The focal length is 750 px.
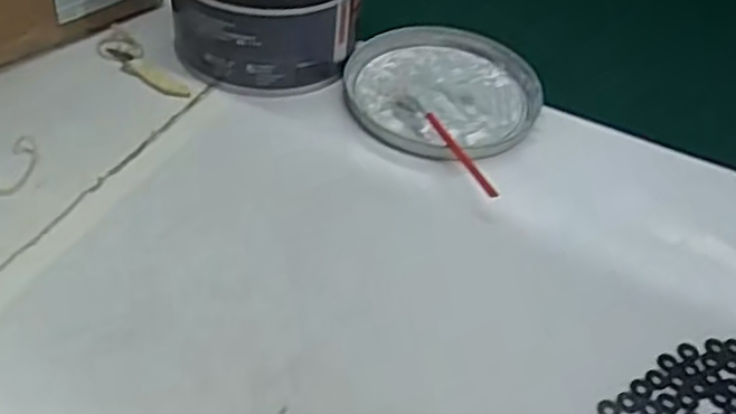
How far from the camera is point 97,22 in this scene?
0.51 meters

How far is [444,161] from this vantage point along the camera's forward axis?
0.45 metres

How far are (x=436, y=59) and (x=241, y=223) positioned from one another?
0.668 feet

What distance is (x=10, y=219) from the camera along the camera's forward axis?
1.283 ft

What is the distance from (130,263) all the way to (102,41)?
0.20 meters

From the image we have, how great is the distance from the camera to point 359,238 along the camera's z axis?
0.40m

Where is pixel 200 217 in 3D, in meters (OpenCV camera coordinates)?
(-0.090, 0.006, 0.406)

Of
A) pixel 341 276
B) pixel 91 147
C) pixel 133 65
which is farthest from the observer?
pixel 133 65

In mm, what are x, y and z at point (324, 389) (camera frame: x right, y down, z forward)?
(-19, 82, 337)

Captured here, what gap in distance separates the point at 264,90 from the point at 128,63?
0.09 m

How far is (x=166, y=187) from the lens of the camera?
418 millimetres

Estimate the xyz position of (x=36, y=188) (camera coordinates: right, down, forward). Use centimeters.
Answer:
(-18.1, -1.0, 41.1)

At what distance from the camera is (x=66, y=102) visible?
1.535 ft

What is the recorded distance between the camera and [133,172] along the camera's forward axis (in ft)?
1.39

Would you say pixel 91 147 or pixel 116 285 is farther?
pixel 91 147

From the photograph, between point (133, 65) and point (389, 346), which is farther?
point (133, 65)

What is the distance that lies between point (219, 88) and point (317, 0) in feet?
0.29

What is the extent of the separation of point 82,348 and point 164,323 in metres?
0.04

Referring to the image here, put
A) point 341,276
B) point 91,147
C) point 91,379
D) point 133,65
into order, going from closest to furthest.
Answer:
1. point 91,379
2. point 341,276
3. point 91,147
4. point 133,65

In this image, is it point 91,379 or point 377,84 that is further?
point 377,84

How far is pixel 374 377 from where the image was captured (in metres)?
0.34

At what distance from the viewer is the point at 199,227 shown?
401 millimetres

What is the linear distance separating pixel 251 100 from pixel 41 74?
0.444 feet
